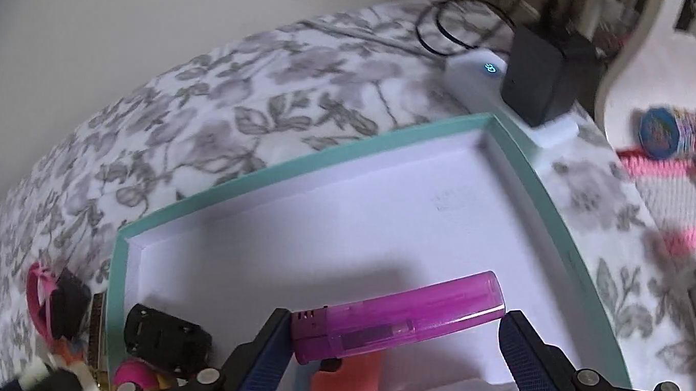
Toward the tray near (444,200), the purple lighter must move in the image in this vertical direction: up.
Distance to the camera of the purple lighter, compared with the tray near (444,200): closer.
